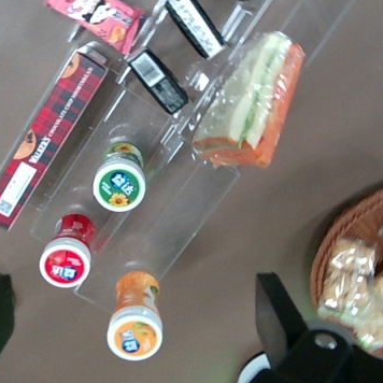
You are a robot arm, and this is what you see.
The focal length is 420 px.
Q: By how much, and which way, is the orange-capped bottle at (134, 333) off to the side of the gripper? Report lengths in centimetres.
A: left by 2.0
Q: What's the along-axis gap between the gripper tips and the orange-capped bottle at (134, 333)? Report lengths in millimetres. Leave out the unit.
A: 231
